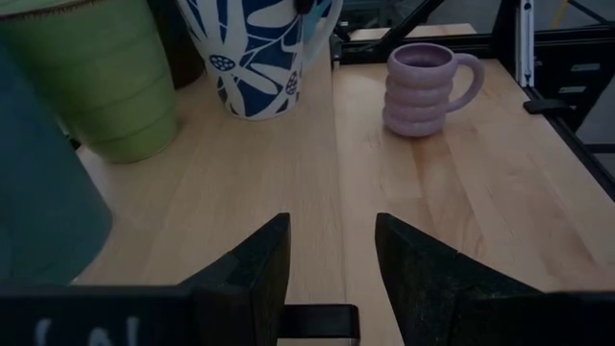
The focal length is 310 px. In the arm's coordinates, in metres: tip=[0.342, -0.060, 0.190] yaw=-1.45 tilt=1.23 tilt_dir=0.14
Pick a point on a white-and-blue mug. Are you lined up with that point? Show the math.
White-and-blue mug: pixel (246, 32)
Going straight down, the gripper lands at: (339, 300)
Offset right in the picture ≈ -0.048 m
Offset up in the picture ≈ 0.138 m
Picture right, in the arm's axes = (cos(yaw), sin(yaw)) = (cos(-1.45), sin(-1.45)) = (0.121, -0.993)
Picture up, in the arm's axes = (-sin(yaw), cos(yaw)) = (0.993, 0.121)
Move = offset right × picture right + offset up × picture up = -0.048 × (0.121, -0.993) + 0.138 × (0.993, 0.121) = (0.131, 0.064) m
Target = tip + move = (0.342, -0.060) + (0.131, 0.064) = (0.473, 0.004) m
Length of the move = √(0.131² + 0.064²) = 0.146 m
Lined up (within 0.02 m)? 0.146 ≥ 0.02, so no
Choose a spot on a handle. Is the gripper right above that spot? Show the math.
Handle: pixel (466, 59)
Going straight down, the gripper lands at: (339, 300)
Offset right in the picture ≈ 0.190 m
Offset up in the picture ≈ 0.330 m
Picture right, in the arm's axes = (cos(yaw), sin(yaw)) = (cos(-1.45), sin(-1.45)) = (0.121, -0.993)
Picture up, in the arm's axes = (-sin(yaw), cos(yaw)) = (0.993, 0.121)
Move = offset right × picture right + offset up × picture up = 0.190 × (0.121, -0.993) + 0.330 × (0.993, 0.121) = (0.351, -0.149) m
Target = tip + move = (0.342, -0.060) + (0.351, -0.149) = (0.693, -0.209) m
Length of the move = √(0.351² + (-0.149)²) = 0.381 m
Lined up (within 0.02 m)? 0.381 ≥ 0.02, so no
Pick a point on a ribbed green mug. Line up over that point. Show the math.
Ribbed green mug: pixel (84, 46)
Going straight down, the gripper lands at: (339, 300)
Offset right in the picture ≈ -0.125 m
Offset up in the picture ≈ 0.094 m
Picture right, in the arm's axes = (cos(yaw), sin(yaw)) = (cos(-1.45), sin(-1.45)) = (0.121, -0.993)
Picture up, in the arm's axes = (-sin(yaw), cos(yaw)) = (0.993, 0.121)
Move = offset right × picture right + offset up × picture up = -0.125 × (0.121, -0.993) + 0.094 × (0.993, 0.121) = (0.078, 0.135) m
Target = tip + move = (0.342, -0.060) + (0.078, 0.135) = (0.420, 0.075) m
Length of the move = √(0.078² + 0.135²) = 0.156 m
Already lined up (within 0.02 m)? 0.156 ≥ 0.02, so no
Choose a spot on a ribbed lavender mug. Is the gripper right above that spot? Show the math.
Ribbed lavender mug: pixel (408, 123)
Going straight down, the gripper lands at: (339, 300)
Offset right in the picture ≈ 0.117 m
Offset up in the picture ≈ 0.297 m
Picture right, in the arm's axes = (cos(yaw), sin(yaw)) = (cos(-1.45), sin(-1.45)) = (0.121, -0.993)
Picture up, in the arm's axes = (-sin(yaw), cos(yaw)) = (0.993, 0.121)
Move = offset right × picture right + offset up × picture up = 0.117 × (0.121, -0.993) + 0.297 × (0.993, 0.121) = (0.309, -0.080) m
Target = tip + move = (0.342, -0.060) + (0.309, -0.080) = (0.651, -0.140) m
Length of the move = √(0.309² + (-0.080)²) = 0.319 m
Lined up (within 0.02 m)? 0.319 ≥ 0.02, so no
